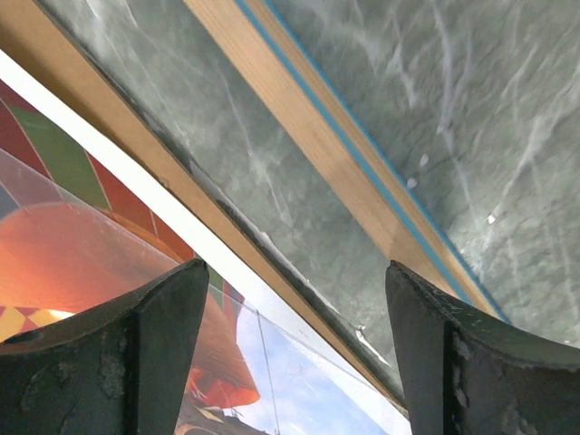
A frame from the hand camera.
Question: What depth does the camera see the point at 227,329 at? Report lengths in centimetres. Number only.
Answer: 21.0

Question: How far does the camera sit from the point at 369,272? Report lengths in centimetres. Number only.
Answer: 17.9

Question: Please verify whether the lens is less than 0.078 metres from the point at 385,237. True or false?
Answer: False

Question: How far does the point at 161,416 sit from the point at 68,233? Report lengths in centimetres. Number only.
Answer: 14.4

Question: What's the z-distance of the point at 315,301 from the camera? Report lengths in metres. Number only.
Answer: 0.193

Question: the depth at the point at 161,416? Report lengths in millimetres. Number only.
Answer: 106

